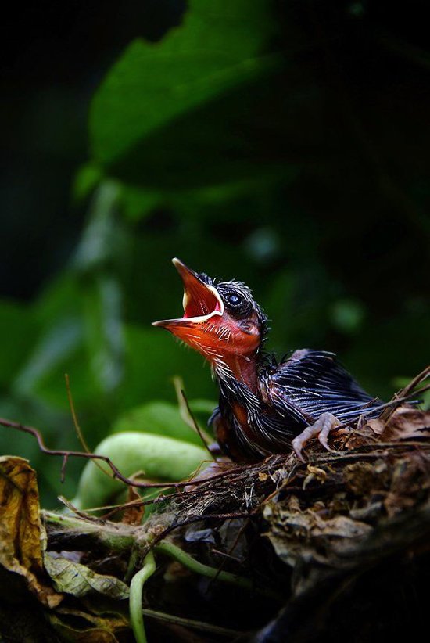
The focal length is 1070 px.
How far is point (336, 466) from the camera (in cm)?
26.7
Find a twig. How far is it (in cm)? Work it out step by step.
Pixel: (193, 624)
Edges: (141, 610), (245, 633)
Size in the image = sqrt((245 - 141)^2 + (633 - 610)^2) = 107 px
True size: about 2.7 cm
Distance from the camera = focal length * true size / size in the image = 1070 * 2.7 / 107 = 27.0 cm
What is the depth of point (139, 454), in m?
0.333
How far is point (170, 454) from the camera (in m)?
0.334
